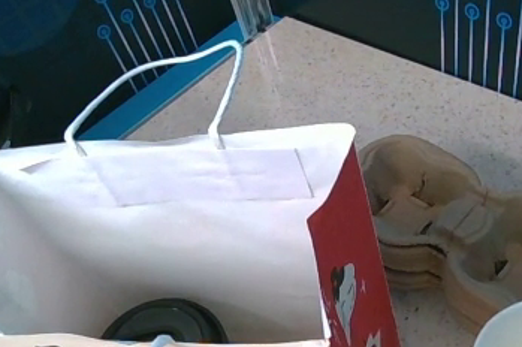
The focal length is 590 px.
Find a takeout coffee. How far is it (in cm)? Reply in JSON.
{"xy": [163, 322], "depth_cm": 38.3}
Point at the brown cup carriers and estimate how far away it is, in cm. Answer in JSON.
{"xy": [495, 240], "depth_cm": 42.9}
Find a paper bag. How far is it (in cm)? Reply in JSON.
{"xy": [190, 235], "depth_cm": 35.1}
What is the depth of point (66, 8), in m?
0.683
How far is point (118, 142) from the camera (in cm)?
29.3
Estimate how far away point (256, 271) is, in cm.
37.5
